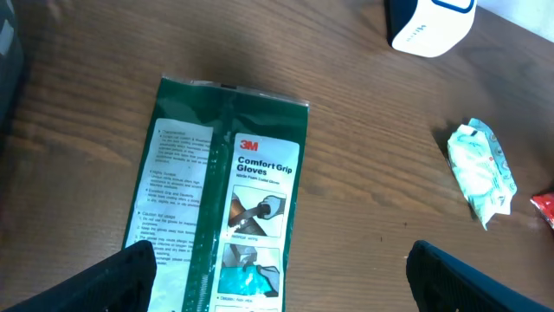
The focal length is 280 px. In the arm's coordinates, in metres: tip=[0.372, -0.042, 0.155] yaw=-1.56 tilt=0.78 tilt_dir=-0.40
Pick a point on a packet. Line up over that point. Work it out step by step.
Packet: at (214, 206)
Going straight down, the gripper lands at: (211, 239)
Offset right in the image ≈ 0.000 m
Offset up in the image ≈ 0.026 m
Image right, in the arm's axes = (cos(yaw), sin(yaw)) = (cos(-1.56), sin(-1.56)) = (0.011, -1.000)
Image up, in the arm's axes = (-sin(yaw), cos(yaw)) = (1.000, 0.011)
Move = offset right · image right + offset up · image up = 0.000 · (0.011, -1.000) + 0.026 · (1.000, 0.011) = (0.026, 0.000) m
Target = tip + move = (0.372, -0.042) + (0.026, 0.000) = (0.398, -0.042) m
Length of the move = √(0.026² + 0.000²) = 0.026 m
Lined up already (within 0.02 m)? 0.026 ≥ 0.02, so no
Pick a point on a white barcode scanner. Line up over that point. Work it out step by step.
White barcode scanner: at (431, 22)
Going straight down, the gripper lands at: (211, 239)
Offset right in the image ≈ 0.235 m
Offset up in the image ≈ 0.244 m
Image right, in the arm's axes = (cos(yaw), sin(yaw)) = (cos(-1.56), sin(-1.56)) = (0.011, -1.000)
Image up, in the arm's axes = (-sin(yaw), cos(yaw)) = (1.000, 0.011)
Move = offset right · image right + offset up · image up = 0.235 · (0.011, -1.000) + 0.244 · (1.000, 0.011) = (0.247, -0.232) m
Target = tip + move = (0.372, -0.042) + (0.247, -0.232) = (0.619, -0.274) m
Length of the move = √(0.247² + (-0.232)²) = 0.339 m
Lined up already (within 0.02 m)? 0.339 ≥ 0.02, so no
